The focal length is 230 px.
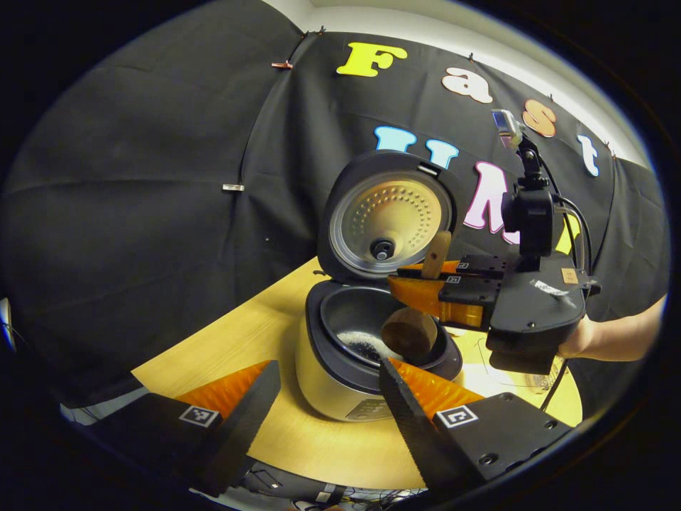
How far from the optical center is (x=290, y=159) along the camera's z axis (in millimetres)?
822

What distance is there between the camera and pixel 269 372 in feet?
0.404

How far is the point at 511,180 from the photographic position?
25.88 inches

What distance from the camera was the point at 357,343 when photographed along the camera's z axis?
387mm

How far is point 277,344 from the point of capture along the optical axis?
39.3 cm

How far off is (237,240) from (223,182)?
0.282 meters

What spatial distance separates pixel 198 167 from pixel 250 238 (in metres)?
0.398

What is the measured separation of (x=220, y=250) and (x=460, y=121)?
113.8cm

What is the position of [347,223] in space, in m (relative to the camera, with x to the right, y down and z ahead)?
(0.012, -0.057, 0.347)

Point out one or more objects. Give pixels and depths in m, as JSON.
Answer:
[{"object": "cream rice cooker", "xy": [330, 380], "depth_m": 0.207}, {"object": "pale wooden table", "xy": [245, 341], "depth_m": 0.375}]

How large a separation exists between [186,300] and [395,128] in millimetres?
1103

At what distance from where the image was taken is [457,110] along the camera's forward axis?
63.7cm

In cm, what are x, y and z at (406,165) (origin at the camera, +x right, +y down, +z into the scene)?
(9.1, -13.8, 27.6)

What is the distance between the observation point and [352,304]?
38.6 centimetres

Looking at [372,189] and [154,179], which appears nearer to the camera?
[372,189]

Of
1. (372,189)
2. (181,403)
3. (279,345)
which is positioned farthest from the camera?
(279,345)

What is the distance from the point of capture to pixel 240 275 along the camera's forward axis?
0.908 metres

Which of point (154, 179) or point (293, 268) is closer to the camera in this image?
point (154, 179)
